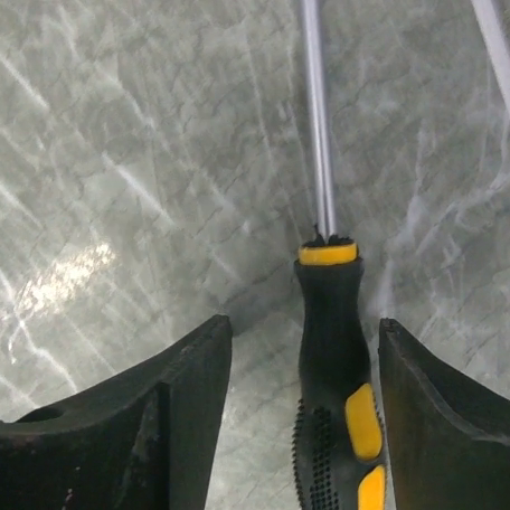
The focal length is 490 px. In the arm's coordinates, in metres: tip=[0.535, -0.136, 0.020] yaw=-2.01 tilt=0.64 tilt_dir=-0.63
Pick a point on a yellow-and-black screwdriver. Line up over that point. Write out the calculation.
Yellow-and-black screwdriver: at (338, 431)
Going straight down, the gripper lands at: (303, 327)
Error right in the picture ≈ 0.009 m
Error up in the picture ≈ -0.028 m
Picture right, in the arm's axes = (cos(yaw), sin(yaw)) = (cos(-2.01), sin(-2.01)) = (-0.425, -0.905)
Picture up, in the arm's axes = (-sin(yaw), cos(yaw)) = (0.905, -0.425)
Move = error right * picture right + error up * picture up = 0.009 * (-0.425, -0.905) + (-0.028) * (0.905, -0.425) = (-0.029, 0.004) m
New position = tip + move = (0.535, -0.136) + (-0.029, 0.004) = (0.506, -0.132) m
Distance to move = sqrt((-0.029)^2 + 0.004^2) = 0.029 m
Already lined up (within 0.02 m)? 0.029 >= 0.02, so no
